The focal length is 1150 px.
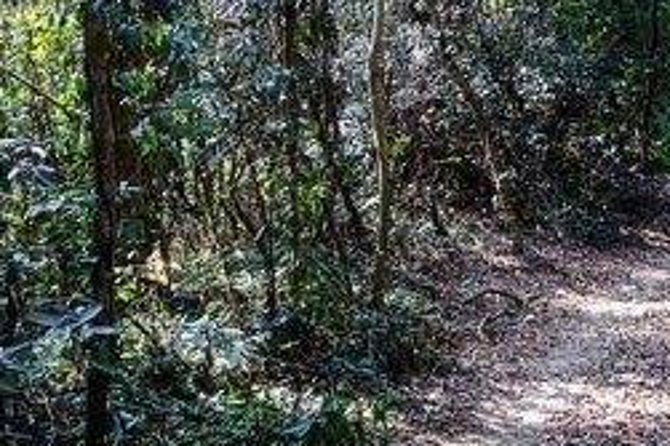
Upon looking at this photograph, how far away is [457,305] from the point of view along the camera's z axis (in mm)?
9211

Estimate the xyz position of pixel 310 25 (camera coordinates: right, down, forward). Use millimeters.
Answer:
(-158, -1306, 7564)

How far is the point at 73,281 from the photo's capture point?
211 inches

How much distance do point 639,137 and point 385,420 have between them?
1224cm

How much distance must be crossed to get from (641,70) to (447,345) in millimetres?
9250

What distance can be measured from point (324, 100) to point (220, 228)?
3.82ft

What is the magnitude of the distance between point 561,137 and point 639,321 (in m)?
4.52

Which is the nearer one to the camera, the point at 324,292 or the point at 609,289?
the point at 324,292

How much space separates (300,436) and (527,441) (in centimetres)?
130

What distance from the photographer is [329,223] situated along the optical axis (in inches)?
302

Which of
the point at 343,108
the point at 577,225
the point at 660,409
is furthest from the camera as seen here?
the point at 577,225

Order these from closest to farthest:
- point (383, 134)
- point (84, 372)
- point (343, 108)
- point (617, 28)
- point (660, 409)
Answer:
point (84, 372) < point (660, 409) < point (383, 134) < point (343, 108) < point (617, 28)

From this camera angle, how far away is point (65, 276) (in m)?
5.29

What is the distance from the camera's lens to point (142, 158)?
7175 millimetres

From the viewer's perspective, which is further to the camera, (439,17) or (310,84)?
(439,17)

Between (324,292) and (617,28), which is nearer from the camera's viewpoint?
(324,292)

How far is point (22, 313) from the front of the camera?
187 inches

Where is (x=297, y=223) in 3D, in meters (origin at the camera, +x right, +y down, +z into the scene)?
(-0.23, 0.00, 7.19)

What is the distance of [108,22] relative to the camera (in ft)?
15.8

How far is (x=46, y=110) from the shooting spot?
6.55 meters

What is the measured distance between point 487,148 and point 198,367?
570 cm

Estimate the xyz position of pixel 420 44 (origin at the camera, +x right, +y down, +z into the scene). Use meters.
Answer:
(0.86, -1.80, 11.49)

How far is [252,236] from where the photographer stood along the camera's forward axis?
311 inches
